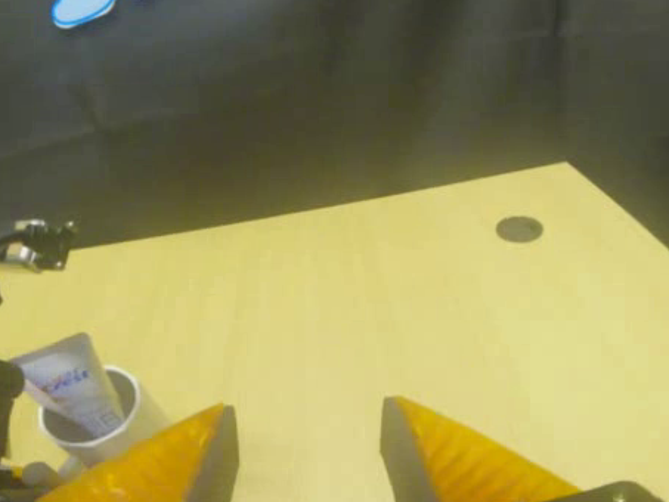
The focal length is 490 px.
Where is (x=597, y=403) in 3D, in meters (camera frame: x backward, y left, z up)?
(-0.295, -0.194, -0.132)

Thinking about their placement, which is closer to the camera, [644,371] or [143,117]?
[644,371]

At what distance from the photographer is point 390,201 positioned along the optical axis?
2.011ft

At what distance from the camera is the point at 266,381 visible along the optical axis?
384 mm

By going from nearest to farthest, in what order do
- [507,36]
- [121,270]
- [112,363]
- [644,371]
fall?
1. [644,371]
2. [112,363]
3. [507,36]
4. [121,270]

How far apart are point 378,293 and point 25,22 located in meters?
0.652

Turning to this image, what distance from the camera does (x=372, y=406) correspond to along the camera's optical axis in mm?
346

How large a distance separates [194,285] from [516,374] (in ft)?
1.177

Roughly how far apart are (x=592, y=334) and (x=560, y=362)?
0.147 ft

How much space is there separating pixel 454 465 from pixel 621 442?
0.804 ft

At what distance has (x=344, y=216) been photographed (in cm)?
59.9

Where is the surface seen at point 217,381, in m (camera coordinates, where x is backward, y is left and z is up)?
(-0.390, 0.098, -0.131)

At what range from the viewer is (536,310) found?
39.3cm

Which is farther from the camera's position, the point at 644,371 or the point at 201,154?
the point at 201,154

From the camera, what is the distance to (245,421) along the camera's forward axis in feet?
1.143

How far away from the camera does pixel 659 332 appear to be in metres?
0.328

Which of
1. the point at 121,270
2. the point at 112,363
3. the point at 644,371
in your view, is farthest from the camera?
the point at 121,270

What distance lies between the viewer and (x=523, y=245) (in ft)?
1.555

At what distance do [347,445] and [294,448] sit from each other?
39mm

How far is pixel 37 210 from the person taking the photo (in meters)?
0.694

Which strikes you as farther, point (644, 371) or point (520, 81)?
point (520, 81)

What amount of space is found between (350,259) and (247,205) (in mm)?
214

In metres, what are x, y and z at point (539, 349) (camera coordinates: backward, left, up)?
(-0.356, -0.167, -0.094)
